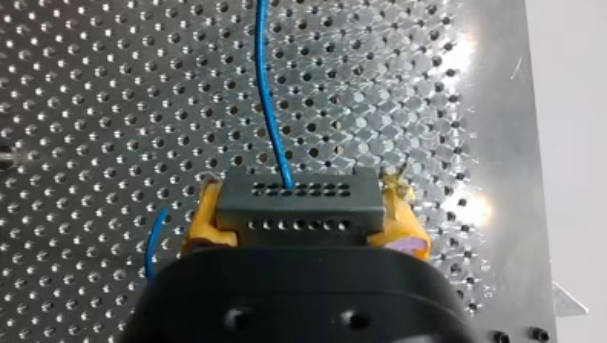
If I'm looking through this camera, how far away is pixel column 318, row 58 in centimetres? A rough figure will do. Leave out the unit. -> 36
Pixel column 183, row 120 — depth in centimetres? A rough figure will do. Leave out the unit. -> 36
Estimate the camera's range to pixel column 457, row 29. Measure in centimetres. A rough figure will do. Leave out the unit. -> 36
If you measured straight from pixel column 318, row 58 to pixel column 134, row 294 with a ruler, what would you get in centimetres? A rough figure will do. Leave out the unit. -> 24
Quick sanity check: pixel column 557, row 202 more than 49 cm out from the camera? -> No
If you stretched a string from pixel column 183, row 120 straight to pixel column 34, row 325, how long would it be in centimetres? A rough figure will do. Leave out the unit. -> 20
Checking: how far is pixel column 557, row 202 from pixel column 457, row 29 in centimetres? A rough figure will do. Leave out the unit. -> 16
